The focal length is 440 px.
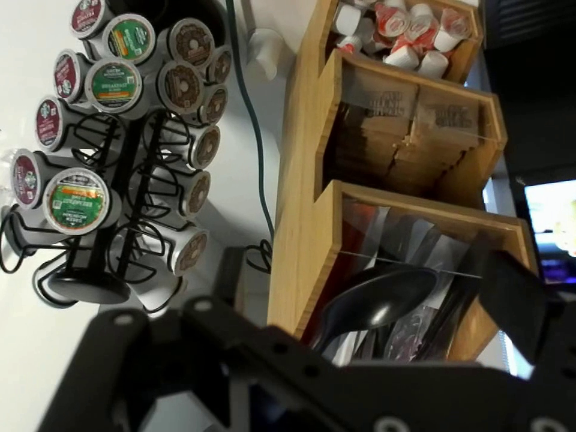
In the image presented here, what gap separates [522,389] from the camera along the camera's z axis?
0.264ft

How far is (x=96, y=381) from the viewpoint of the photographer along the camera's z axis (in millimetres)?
87

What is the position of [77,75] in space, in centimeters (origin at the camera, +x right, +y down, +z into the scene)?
(-19.3, -12.8, 40.0)

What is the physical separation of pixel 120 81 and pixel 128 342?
0.339m

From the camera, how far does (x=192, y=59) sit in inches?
17.49

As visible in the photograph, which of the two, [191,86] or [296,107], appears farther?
[296,107]

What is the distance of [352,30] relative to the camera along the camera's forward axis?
459mm

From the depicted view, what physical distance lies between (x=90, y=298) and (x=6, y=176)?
1.717 feet

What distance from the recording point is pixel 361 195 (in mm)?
327

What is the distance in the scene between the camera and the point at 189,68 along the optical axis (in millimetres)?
421

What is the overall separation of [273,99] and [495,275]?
514mm

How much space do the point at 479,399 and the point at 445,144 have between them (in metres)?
0.366

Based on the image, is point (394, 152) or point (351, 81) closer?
point (351, 81)

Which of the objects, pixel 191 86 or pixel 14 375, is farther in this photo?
pixel 14 375

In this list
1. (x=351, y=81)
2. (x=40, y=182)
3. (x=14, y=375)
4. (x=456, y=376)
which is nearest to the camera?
(x=456, y=376)

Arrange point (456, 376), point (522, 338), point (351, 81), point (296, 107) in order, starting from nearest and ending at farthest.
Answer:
1. point (456, 376)
2. point (522, 338)
3. point (351, 81)
4. point (296, 107)

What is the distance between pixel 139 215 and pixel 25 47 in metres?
0.349

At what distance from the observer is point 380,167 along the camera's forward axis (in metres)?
0.455

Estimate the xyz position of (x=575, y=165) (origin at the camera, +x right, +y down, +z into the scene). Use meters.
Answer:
(0.403, -0.070, 0.626)

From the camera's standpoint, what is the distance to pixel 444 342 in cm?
39.6

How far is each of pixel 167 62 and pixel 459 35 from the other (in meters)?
0.309

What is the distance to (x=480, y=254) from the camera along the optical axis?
1.233 feet

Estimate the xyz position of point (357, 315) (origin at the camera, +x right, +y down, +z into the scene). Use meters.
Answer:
(0.052, 0.075, 0.330)
